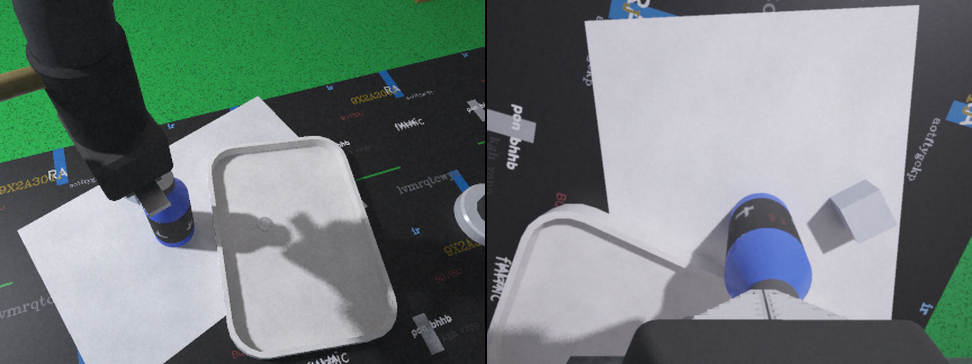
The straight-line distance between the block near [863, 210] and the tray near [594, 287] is 245 millimeters.
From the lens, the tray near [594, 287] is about 321 millimeters away.
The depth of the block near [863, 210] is 263 millimeters.
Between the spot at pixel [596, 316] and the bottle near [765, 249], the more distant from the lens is the spot at pixel [596, 316].
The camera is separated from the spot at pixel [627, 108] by 282 millimeters.
